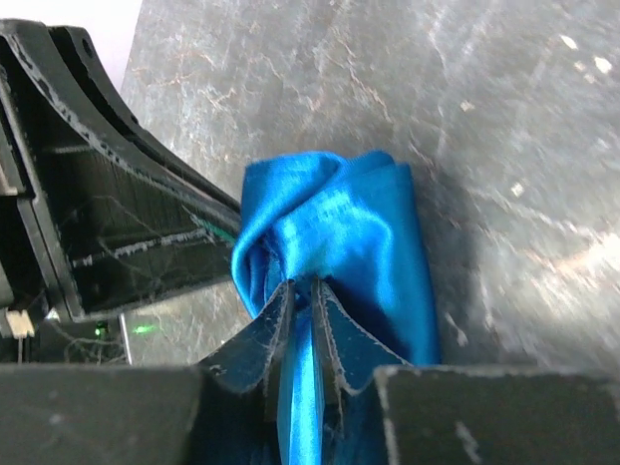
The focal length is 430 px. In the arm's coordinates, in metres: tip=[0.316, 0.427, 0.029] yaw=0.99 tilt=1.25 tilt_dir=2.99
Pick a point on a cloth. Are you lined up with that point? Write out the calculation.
Cloth: at (329, 205)
Where the gripper would land if lowered vertically: (345, 290)
Gap right in the picture: about 0.022 m, after correcting for the viewing angle (in raw pixels, the point is left of the landing spot)
Gap up in the picture: about 0.025 m
Picture right, in the arm's axes = (cos(yaw), sin(yaw)) = (cos(0.99), sin(0.99)) = (0.549, 0.836)
Picture up, in the arm's axes = (-sin(yaw), cos(yaw)) = (-0.836, 0.549)
Move = gap right * picture right + gap up * picture up = 0.022 * (0.549, 0.836) + 0.025 * (-0.836, 0.549) = (-0.009, 0.032) m
Target = tip + move = (0.316, 0.427) + (-0.009, 0.032) = (0.307, 0.459) m
Distance to move = sqrt((-0.009)^2 + 0.032^2) = 0.033 m
Lined up (within 0.02 m)? 0.033 >= 0.02, so no
